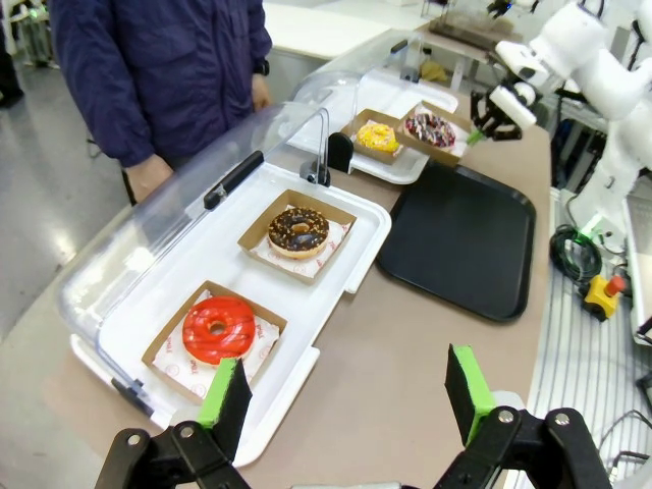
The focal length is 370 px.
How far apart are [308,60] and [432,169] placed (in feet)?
2.26

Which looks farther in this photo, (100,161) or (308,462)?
(100,161)

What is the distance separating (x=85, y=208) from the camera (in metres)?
1.74

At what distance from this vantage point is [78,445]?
2.619 ft

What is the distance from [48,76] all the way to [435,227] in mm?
4443

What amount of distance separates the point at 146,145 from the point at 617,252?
1.14 metres

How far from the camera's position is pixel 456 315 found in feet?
1.69

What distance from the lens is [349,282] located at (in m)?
0.51

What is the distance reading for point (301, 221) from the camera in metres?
0.57

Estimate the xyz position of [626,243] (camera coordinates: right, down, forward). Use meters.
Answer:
(0.840, -0.017, 0.791)

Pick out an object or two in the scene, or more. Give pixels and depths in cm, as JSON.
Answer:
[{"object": "yellow donut", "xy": [377, 137], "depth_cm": 72.8}]

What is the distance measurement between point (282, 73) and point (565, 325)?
1.20 m

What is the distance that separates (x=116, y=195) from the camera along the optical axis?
5.955ft

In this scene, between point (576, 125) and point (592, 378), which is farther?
point (576, 125)

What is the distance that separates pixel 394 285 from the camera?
540 mm

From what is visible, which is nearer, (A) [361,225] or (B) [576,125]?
(A) [361,225]

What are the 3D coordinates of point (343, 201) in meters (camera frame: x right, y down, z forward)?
(0.030, -0.082, 0.618)

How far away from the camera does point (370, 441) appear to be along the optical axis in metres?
0.40
